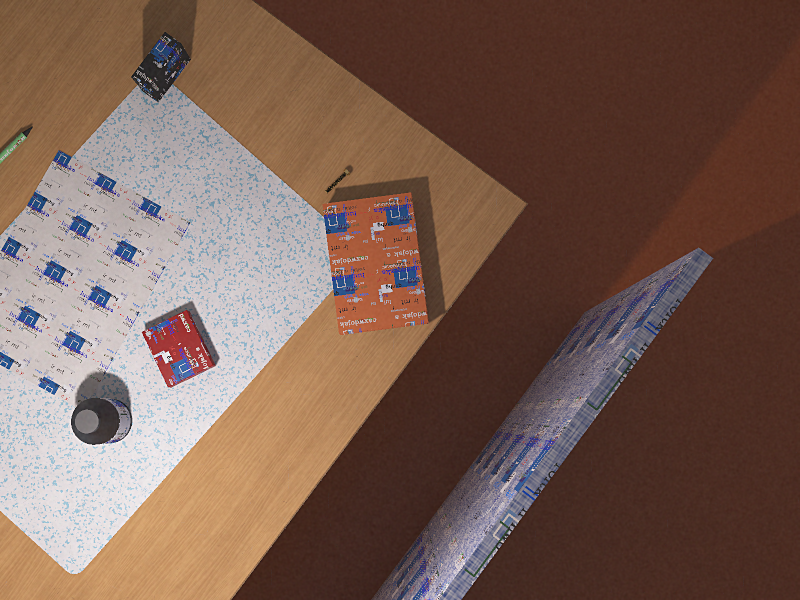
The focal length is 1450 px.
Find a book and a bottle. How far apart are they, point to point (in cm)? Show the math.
Book: at (375, 263), depth ≈ 197.1 cm
Bottle: at (101, 421), depth ≈ 185.8 cm
Offset in the image plane ≈ 40.4 cm
Depth offset = 197.1 − 185.8 = 11.3 cm
Straight-line distance = √(offset in the image plane² + depth offset²) = √(40.4² + 11.3²) = 42.0 cm
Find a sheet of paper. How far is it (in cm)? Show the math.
Location: (78, 276)
Opposite edges: (17, 374), (124, 186)
Size in the image = √((124 − 17)² + (374 − 186)²) = 216 px
Physical size ≈ 29.6 cm
Distance = focal length × physical size / size in the image = 1450 × 29.6 / 216 = 198.7 cm
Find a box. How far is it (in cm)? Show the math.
Location: (161, 67)
Opposite edges: (143, 91), (179, 42)
Size in the image = √((179 − 143)² + (91 − 42)²) = 61 px
Physical size ≈ 8.1 cm
Distance = focal length × physical size / size in the image = 1450 × 8.1 / 61 = 192.5 cm
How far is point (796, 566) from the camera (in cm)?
261.2
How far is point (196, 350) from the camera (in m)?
1.965
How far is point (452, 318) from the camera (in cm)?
264.9
